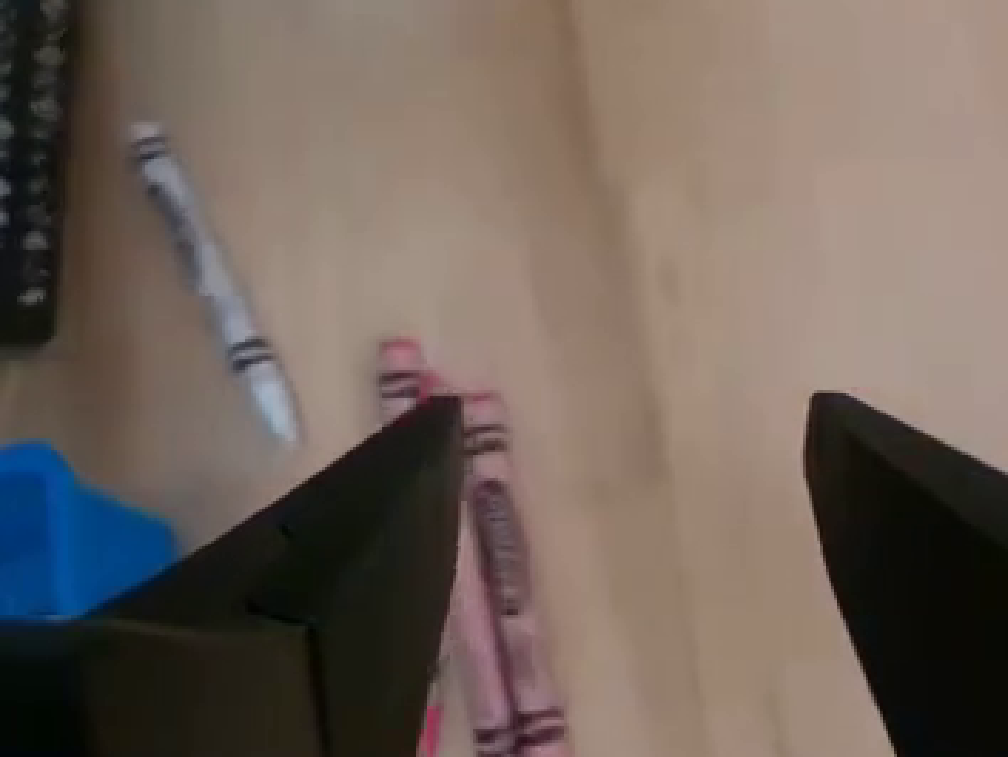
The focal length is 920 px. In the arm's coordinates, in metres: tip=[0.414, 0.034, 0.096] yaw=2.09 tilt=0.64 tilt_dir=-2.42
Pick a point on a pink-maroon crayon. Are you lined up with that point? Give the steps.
Pink-maroon crayon: at (542, 732)
Going straight down, the gripper lands at: (669, 472)
Offset right in the image ~ -0.028 m
Offset up in the image ~ -0.054 m
Image right, in the arm's axes = (cos(yaw), sin(yaw)) = (cos(2.09), sin(2.09)) = (-0.496, 0.868)
Image up, in the arm's axes = (-sin(yaw), cos(yaw)) = (-0.868, -0.496)
Move = offset right * image right + offset up * image up = -0.028 * (-0.496, 0.868) + (-0.054) * (-0.868, -0.496) = (0.061, 0.002) m
Goal = tip + move = (0.414, 0.034) + (0.061, 0.002) = (0.475, 0.036) m
Distance to move = sqrt(0.061**2 + 0.002**2) = 0.061 m
Lined up (within 0.02 m)? 0.061 >= 0.02, so no
